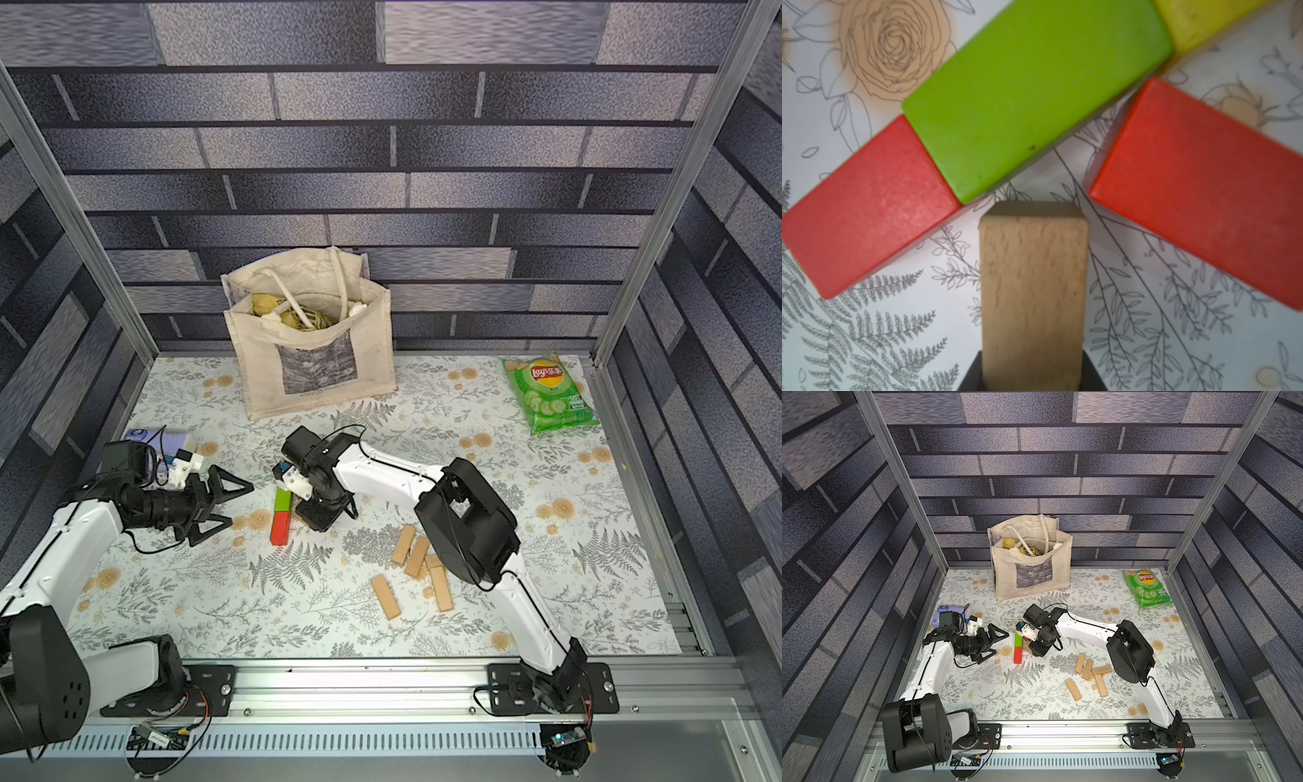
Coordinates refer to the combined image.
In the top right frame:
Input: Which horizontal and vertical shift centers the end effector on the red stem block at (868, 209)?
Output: Left: 43 millimeters, up: 59 millimeters.
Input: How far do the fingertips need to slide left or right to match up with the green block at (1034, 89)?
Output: Right: 1 millimeter.
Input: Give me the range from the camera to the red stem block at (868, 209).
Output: 69 millimeters.
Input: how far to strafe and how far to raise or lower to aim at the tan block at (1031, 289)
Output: Right: 1 millimeter, up: 43 millimeters.
